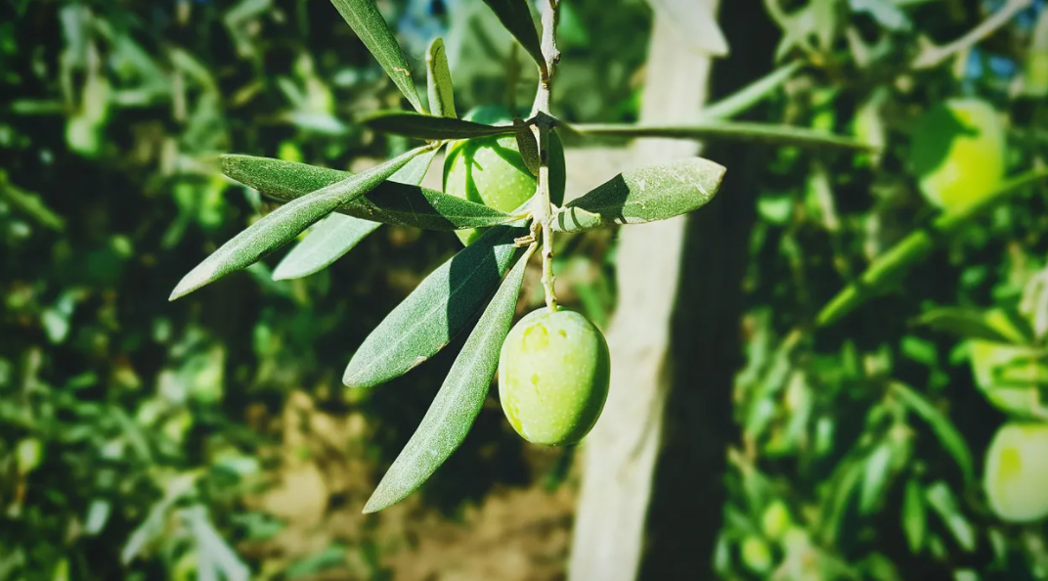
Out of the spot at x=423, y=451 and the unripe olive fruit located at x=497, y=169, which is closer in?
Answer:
The spot at x=423, y=451
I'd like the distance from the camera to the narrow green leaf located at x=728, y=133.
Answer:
4.7 inches
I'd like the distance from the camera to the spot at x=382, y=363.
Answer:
4.3 inches
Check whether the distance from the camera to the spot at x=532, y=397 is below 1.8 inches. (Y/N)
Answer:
N
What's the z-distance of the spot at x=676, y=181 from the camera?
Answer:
4.0 inches
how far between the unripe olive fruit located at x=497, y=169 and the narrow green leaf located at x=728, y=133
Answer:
1.4 inches
